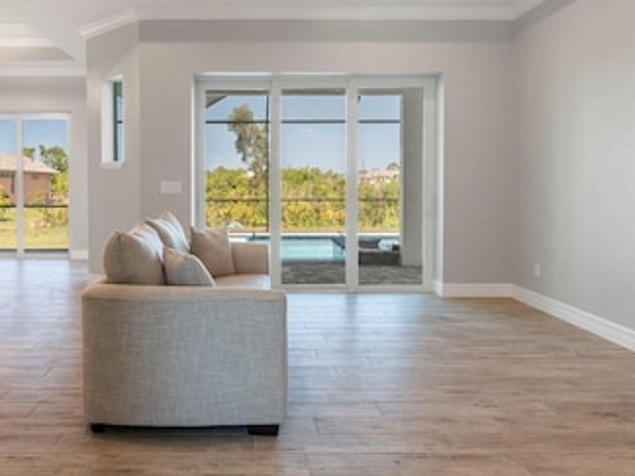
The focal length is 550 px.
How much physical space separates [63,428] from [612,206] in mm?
4157

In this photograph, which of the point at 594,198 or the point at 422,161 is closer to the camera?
the point at 594,198

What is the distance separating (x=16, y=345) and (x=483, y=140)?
4.83 m

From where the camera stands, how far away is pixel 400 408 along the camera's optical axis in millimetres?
3098

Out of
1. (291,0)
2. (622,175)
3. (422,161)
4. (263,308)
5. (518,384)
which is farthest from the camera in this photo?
(422,161)

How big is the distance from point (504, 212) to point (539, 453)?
377 cm

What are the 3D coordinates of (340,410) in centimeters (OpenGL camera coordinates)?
(10, -90, -304)

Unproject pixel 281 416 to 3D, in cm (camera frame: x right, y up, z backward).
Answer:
(-19, -82, -266)

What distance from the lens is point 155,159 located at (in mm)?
5617

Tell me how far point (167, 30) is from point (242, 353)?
412 cm

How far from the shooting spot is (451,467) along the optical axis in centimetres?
251

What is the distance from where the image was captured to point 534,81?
220 inches

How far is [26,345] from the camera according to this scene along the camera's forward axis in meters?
3.96

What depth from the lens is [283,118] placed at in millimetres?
5996

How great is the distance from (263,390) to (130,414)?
2.08 ft

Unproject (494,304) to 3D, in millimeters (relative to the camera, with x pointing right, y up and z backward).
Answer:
(1715, -632, -5773)

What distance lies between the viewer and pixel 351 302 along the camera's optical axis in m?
5.68

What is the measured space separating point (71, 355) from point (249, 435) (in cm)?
177

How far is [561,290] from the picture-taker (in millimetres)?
5277

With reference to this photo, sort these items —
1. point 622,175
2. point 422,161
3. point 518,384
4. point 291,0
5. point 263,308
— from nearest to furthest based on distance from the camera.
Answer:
point 263,308 < point 518,384 < point 622,175 < point 291,0 < point 422,161

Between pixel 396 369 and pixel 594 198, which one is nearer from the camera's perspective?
pixel 396 369

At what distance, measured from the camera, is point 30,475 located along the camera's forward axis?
7.38 ft
